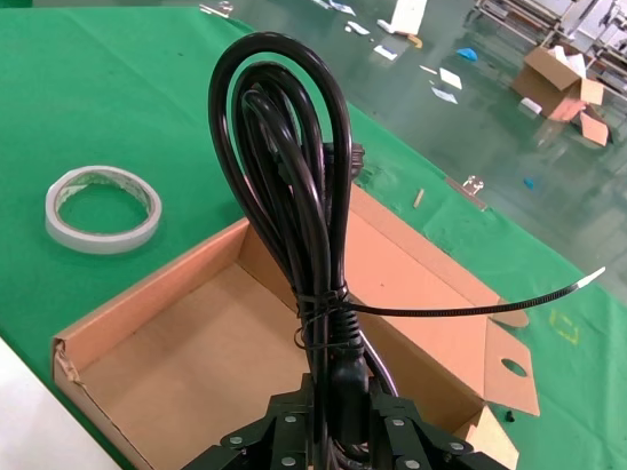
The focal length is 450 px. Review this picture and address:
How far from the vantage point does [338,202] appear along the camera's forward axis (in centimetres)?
13.2

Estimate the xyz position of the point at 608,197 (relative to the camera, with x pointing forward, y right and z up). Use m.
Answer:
(3.463, 2.309, 0.296)

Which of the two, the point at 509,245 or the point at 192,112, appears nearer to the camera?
the point at 192,112

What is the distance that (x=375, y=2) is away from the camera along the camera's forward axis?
4539mm

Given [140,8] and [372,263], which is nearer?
[372,263]

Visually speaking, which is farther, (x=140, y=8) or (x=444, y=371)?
(x=140, y=8)

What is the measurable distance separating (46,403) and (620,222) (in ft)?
12.51

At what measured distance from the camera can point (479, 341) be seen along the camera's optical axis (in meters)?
0.43

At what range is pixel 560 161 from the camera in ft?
11.63

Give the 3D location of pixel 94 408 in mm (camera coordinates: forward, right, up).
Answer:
(259, -126, -100)

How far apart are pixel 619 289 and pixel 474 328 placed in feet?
8.69

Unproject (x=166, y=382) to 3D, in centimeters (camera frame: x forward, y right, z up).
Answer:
(30.8, -10.0, -10.1)

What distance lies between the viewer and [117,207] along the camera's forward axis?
399 millimetres

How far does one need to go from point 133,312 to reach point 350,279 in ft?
0.58

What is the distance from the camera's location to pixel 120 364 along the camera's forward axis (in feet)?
1.00

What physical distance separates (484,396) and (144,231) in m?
0.30

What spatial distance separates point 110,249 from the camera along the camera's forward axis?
14.09 inches

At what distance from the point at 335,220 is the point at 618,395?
0.53 meters

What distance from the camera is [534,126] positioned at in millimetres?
3882

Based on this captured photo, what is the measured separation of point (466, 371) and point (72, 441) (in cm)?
28.4

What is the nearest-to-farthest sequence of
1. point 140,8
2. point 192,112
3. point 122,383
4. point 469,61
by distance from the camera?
point 122,383 → point 192,112 → point 140,8 → point 469,61

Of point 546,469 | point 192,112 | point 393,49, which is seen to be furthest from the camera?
point 393,49

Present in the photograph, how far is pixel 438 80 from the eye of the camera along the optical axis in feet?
11.98
